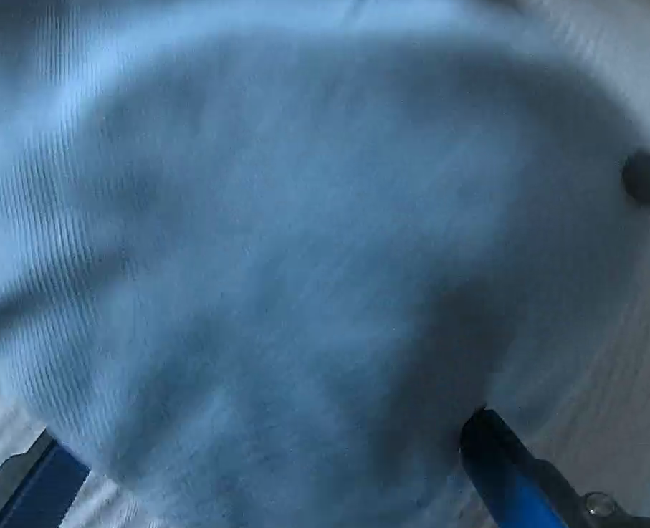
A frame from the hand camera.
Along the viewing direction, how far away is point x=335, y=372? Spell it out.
one hundred thirteen millimetres
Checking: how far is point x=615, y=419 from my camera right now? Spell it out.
one hundred sixty-one millimetres
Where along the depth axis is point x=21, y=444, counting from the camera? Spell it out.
one hundred eleven millimetres
